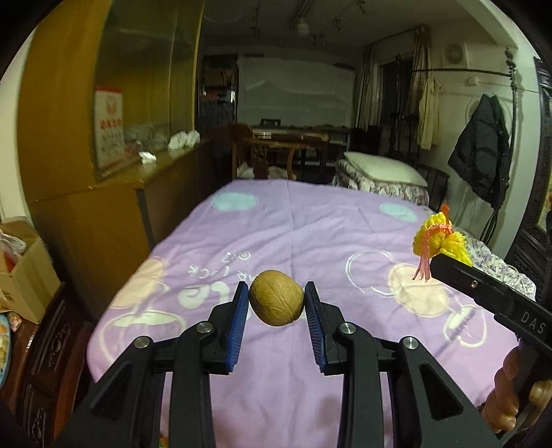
(1) quick q: the red-and-white sign at (109, 128) farther from cam than point (192, 170)? Reply YES or NO.
Solution: NO
(2) Compute the depth of the purple bedsheet at (311, 227) in camera coordinates. No need to be exact.
Solution: About 563 mm.
(3) How far from the red-and-white sign at (109, 128) is the purple bedsheet at (311, 227)? No need to be exact.
Solution: They're about 657 mm apart.
(4) How distant is point (368, 294) from point (266, 56)? No need to be exact.
Solution: Straight line: 3660 mm.
